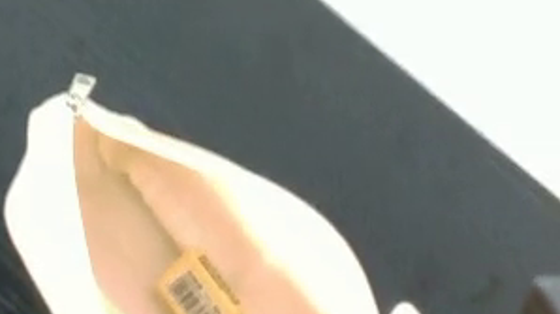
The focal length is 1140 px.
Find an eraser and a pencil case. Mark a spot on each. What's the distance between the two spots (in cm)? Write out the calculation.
Eraser: pixel (202, 298), depth ≈ 45.3 cm
Pencil case: pixel (42, 224), depth ≈ 47.5 cm
Offset across the image ≈ 7.0 cm
Depth offset = 47.5 − 45.3 = 2.2 cm
Straight-line distance = √(offset across the image² + depth offset²) = √(7.0² + 2.2²) = 7.3 cm
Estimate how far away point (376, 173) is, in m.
0.503
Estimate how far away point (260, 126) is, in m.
0.507
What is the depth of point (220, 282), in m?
0.460
